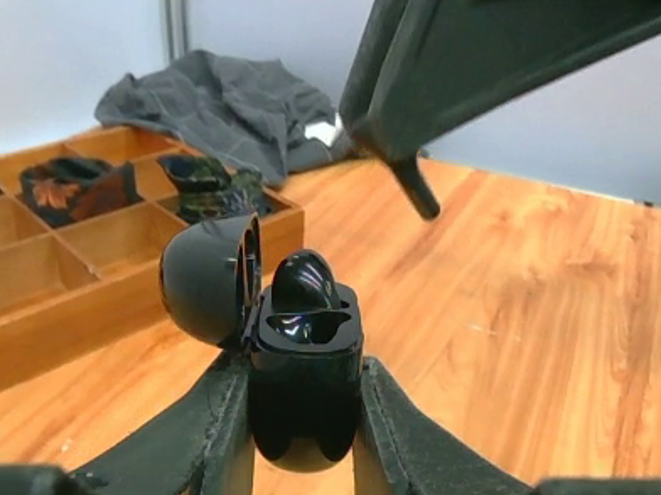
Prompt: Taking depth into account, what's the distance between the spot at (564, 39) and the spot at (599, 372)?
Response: Close to 35.3 cm.

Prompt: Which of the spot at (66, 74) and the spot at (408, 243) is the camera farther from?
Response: That's the spot at (66, 74).

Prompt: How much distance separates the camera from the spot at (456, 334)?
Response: About 47.7 cm from the camera.

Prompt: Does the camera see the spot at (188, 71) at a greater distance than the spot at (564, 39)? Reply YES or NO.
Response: YES

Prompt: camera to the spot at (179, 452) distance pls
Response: Its depth is about 8.4 cm.

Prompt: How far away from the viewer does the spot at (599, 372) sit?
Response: Looks like 44.8 cm.

